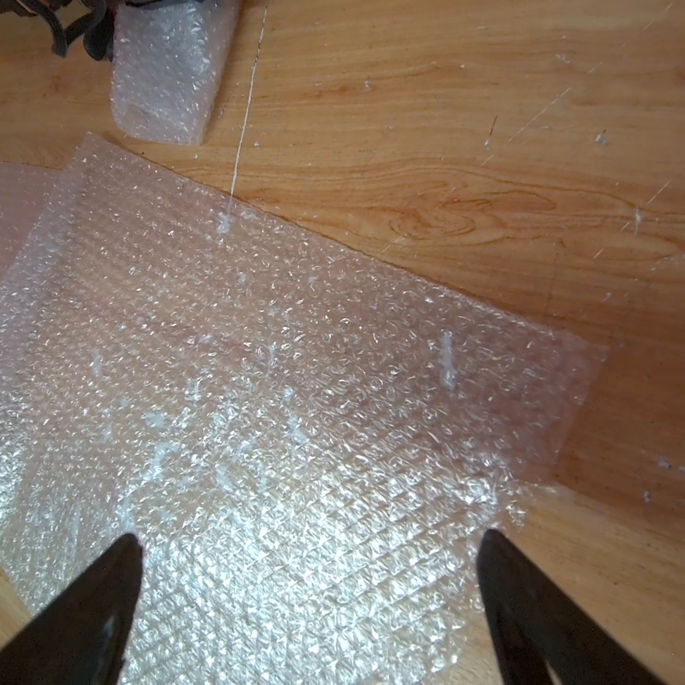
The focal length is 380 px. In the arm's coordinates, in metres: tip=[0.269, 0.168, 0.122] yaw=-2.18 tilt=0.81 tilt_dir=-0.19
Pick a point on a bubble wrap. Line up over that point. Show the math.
Bubble wrap: at (172, 39)
Going straight down, the gripper lands at: (398, 498)
Offset right in the image ≈ -0.135 m
Offset up in the image ≈ 0.280 m
Image right, in the arm's axes = (cos(yaw), sin(yaw)) = (cos(-2.18), sin(-2.18)) = (-0.572, -0.820)
Image up, in the arm's axes = (-sin(yaw), cos(yaw)) = (0.820, -0.572)
Move = offset right × image right + offset up × image up = -0.135 × (-0.572, -0.820) + 0.280 × (0.820, -0.572) = (0.307, -0.049) m
Goal = tip + move = (0.269, 0.168) + (0.307, -0.049) = (0.576, 0.119) m
Length of the move = √(0.307² + (-0.049)²) = 0.311 m
Already lined up (within 0.02 m)? 0.311 ≥ 0.02, so no
